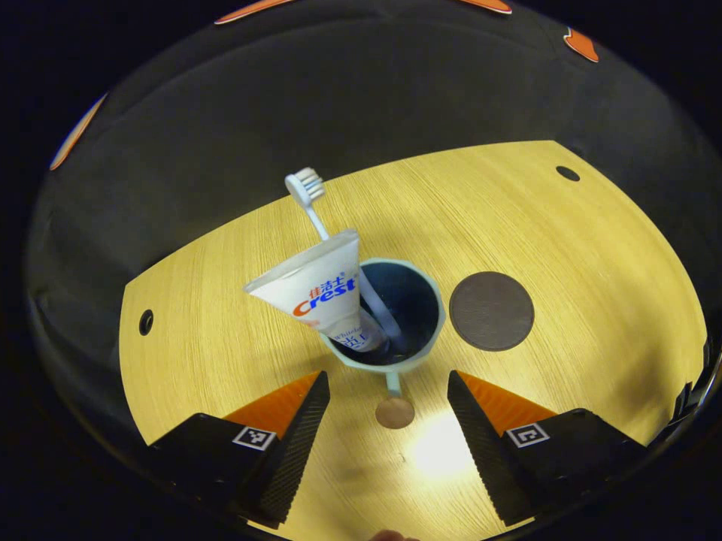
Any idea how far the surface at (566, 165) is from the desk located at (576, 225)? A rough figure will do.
Estimated: 27 cm.
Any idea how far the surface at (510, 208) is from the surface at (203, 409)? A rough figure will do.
Estimated: 59 cm.
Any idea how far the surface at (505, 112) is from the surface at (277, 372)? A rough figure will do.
Estimated: 63 cm.
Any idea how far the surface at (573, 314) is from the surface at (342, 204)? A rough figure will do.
Estimated: 38 cm.
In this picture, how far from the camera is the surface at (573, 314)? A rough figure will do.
Estimated at 21 cm.
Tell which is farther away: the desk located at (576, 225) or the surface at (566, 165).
The farther one is the surface at (566, 165).
